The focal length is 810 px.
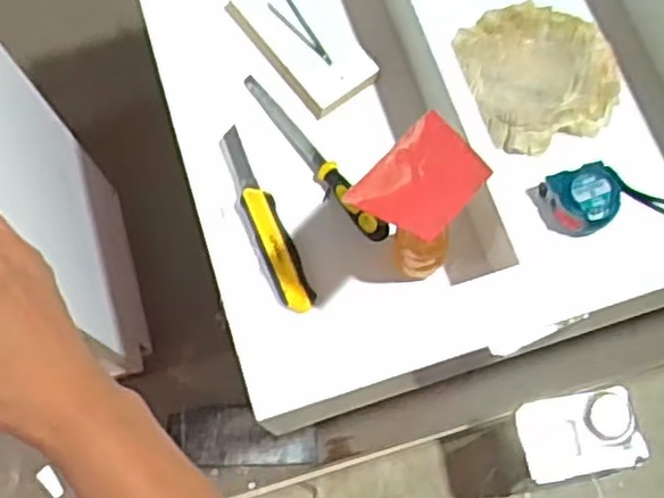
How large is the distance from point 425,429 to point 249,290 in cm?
47.8

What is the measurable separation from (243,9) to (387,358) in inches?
18.15

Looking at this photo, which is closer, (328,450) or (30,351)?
(30,351)

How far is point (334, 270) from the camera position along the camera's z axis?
2.859 ft

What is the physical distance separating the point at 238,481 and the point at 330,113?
604mm

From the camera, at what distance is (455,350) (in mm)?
766

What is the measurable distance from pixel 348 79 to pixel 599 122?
0.962 feet

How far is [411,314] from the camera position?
0.832 metres

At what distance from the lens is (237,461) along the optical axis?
1216 mm

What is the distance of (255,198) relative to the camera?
87.1cm

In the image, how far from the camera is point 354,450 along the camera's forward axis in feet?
4.024

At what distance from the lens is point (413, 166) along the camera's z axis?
68.3cm

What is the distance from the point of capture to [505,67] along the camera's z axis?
92.7 cm

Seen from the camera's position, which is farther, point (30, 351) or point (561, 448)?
point (561, 448)

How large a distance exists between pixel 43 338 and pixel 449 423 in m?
0.918

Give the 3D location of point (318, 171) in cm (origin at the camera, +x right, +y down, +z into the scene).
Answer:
(-1.4, -8.6, 89.1)

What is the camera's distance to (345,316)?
835 mm

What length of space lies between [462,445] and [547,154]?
60.6cm

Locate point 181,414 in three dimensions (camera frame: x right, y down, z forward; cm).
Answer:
(-22.8, 25.0, 122.7)

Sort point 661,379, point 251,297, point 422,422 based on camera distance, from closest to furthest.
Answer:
1. point 251,297
2. point 422,422
3. point 661,379

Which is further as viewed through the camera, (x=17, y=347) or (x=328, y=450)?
(x=328, y=450)

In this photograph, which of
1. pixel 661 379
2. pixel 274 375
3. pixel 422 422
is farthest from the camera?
pixel 661 379

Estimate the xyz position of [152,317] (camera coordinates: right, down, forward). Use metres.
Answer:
(-0.293, 0.112, 1.326)
